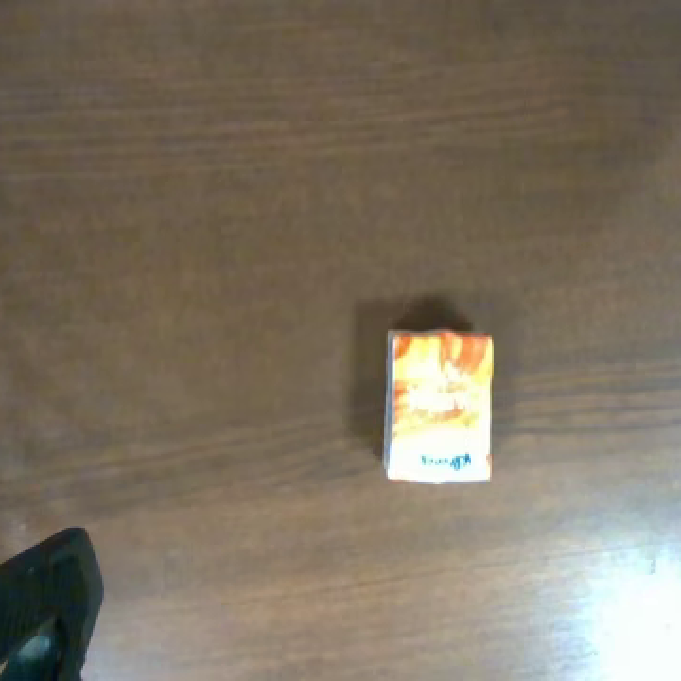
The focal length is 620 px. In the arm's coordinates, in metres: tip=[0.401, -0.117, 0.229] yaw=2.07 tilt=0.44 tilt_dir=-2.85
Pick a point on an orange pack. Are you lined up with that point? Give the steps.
Orange pack: pixel (437, 390)
Spot straight below the gripper: (360, 393)
Offset right in the image ≈ 0.038 m
Offset up in the image ≈ 0.004 m
Image right, in the arm's axes = (cos(yaw), sin(yaw)) = (cos(2.07), sin(2.07)) = (-0.479, 0.878)
Image up, in the arm's axes = (-sin(yaw), cos(yaw)) = (-0.878, -0.479)
Move = offset right * image right + offset up * image up = 0.038 * (-0.479, 0.878) + 0.004 * (-0.878, -0.479) = (-0.022, 0.031) m
Target = tip + move = (0.401, -0.117) + (-0.022, 0.031) = (0.379, -0.086) m
Length of the move = sqrt((-0.022)^2 + 0.031^2) = 0.038 m
Lined up (within 0.02 m)? 0.038 >= 0.02, so no
